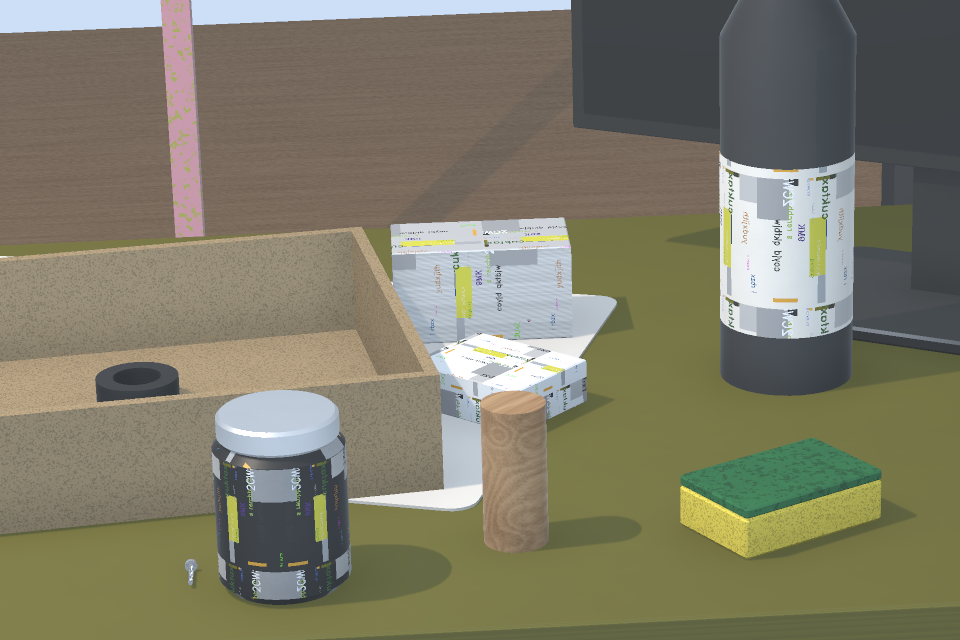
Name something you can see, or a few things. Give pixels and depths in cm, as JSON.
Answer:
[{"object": "sponge", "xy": [780, 497], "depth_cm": 180.4}]

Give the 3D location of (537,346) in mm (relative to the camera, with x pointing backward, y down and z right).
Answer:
(-2140, 18, 40)

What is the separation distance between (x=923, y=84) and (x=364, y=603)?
0.623 meters

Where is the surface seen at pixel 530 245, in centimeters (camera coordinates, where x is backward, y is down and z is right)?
(-213.7, -5.1, 3.5)

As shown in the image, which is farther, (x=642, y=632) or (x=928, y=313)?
(x=928, y=313)

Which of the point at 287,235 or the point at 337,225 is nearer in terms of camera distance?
the point at 287,235

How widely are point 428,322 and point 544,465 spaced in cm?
35.2

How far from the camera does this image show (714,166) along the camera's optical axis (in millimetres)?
5464

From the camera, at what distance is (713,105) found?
7.292 feet

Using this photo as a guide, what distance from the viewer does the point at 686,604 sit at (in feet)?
5.727

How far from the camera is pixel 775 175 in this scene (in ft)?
6.546

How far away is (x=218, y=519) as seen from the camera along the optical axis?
176.0 centimetres

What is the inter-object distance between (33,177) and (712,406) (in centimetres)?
362.2

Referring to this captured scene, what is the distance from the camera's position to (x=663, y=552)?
1813 millimetres

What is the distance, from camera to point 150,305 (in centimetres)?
214.0

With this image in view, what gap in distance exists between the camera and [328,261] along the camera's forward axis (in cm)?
215.4

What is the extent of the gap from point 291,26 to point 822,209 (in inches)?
179.18

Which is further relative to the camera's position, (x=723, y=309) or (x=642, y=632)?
(x=723, y=309)
